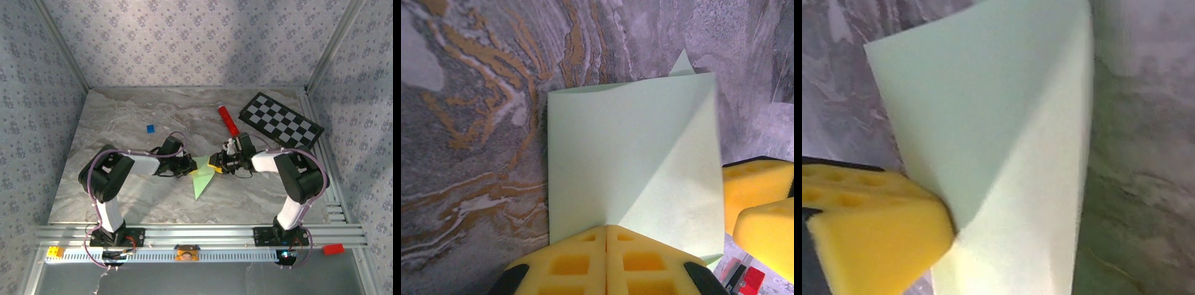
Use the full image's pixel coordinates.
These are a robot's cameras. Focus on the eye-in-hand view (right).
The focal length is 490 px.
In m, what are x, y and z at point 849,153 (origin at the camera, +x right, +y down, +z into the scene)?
(-0.066, 0.002, 0.212)

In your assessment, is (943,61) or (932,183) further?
(932,183)

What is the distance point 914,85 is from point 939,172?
0.087 feet

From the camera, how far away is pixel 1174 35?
7.0 cm

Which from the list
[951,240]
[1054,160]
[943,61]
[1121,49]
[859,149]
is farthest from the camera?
[859,149]

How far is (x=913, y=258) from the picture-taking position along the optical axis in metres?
0.14

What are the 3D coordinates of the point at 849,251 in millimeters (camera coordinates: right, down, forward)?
(-39, 27, 127)

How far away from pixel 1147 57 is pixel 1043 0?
23 mm

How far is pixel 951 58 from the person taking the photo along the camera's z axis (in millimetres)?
119

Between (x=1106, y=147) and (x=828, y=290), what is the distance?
0.08 m

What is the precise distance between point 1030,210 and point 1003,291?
34mm

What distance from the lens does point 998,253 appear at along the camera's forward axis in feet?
0.42

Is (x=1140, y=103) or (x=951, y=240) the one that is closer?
(x=1140, y=103)

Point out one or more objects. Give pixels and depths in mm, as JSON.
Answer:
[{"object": "sheet", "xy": [1011, 126], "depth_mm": 108}]

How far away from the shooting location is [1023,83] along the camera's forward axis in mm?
100

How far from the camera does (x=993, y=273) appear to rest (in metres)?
0.14

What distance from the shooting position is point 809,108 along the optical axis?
0.803 ft

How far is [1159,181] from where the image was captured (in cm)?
8.1
